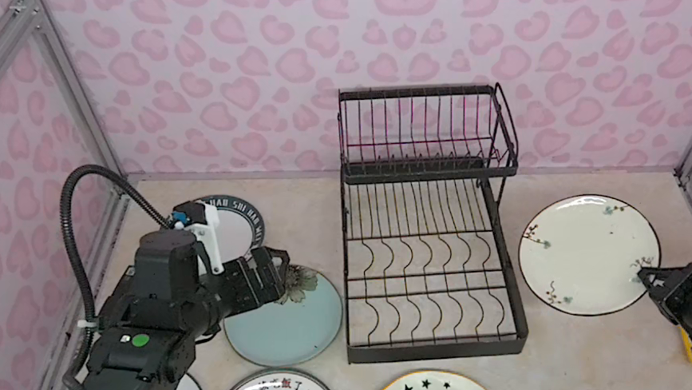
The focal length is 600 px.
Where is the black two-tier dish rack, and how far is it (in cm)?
(431, 268), 106.3 cm
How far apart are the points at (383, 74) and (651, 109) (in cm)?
52.3
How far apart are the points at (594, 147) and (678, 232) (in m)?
0.230
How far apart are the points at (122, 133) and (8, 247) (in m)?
0.345
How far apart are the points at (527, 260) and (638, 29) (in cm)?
45.8
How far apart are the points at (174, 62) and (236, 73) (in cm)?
10.9
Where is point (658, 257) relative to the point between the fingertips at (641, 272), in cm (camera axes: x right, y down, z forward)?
2.2, -2.1, -0.3
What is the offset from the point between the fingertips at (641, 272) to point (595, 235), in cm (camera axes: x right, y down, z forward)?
-3.9, -5.1, 6.9
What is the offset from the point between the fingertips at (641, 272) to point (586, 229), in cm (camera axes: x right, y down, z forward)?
-5.1, -6.0, 7.7
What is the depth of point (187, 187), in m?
1.224
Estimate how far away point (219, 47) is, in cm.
104.3
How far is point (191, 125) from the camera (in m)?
1.172
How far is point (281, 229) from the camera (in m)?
1.147
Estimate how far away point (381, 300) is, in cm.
102.3
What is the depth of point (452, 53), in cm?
106.0
